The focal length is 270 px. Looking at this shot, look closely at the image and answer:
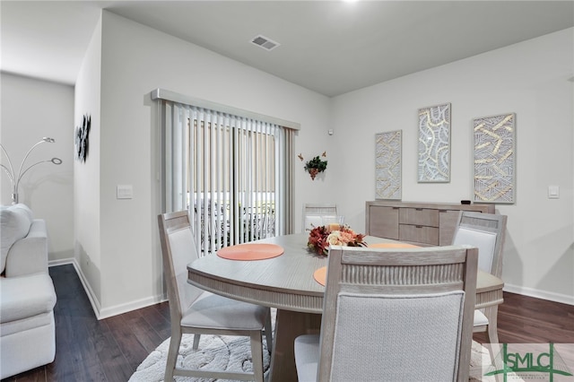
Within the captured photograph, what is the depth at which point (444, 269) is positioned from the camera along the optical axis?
29.3 inches

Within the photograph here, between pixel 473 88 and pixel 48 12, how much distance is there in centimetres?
447

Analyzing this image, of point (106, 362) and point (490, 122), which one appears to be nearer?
point (106, 362)

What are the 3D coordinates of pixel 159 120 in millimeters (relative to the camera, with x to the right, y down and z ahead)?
(-1272, -701, 2721)

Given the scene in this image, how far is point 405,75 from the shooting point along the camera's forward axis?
3.83m

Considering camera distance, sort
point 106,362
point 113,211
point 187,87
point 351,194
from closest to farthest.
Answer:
point 106,362, point 113,211, point 187,87, point 351,194

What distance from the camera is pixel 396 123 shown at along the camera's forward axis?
3.92 meters

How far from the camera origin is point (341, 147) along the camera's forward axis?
15.1 ft

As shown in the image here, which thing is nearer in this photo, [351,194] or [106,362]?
[106,362]

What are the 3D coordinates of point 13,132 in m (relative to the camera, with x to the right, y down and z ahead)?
(-3.71, -0.80, 3.71)

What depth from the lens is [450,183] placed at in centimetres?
343

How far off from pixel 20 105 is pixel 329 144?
452 cm

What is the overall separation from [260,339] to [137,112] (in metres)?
2.32

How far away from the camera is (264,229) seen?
3691 millimetres

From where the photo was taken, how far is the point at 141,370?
1643 millimetres

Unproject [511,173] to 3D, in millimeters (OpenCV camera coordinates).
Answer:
(2453, -191, 2984)

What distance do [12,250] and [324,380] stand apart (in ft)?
8.21

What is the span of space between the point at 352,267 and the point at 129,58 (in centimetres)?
284

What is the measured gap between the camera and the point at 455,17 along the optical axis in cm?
252

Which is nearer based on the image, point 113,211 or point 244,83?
point 113,211

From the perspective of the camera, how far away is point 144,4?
2.33 m

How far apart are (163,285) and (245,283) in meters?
2.07

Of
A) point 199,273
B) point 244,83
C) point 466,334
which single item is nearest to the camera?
point 466,334
